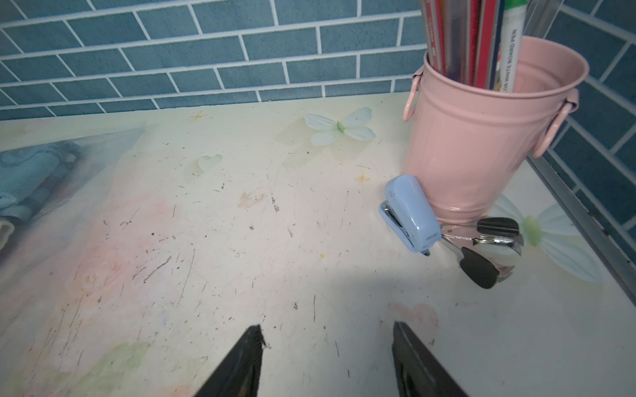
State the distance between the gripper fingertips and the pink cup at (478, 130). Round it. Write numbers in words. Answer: Fifteen centimetres
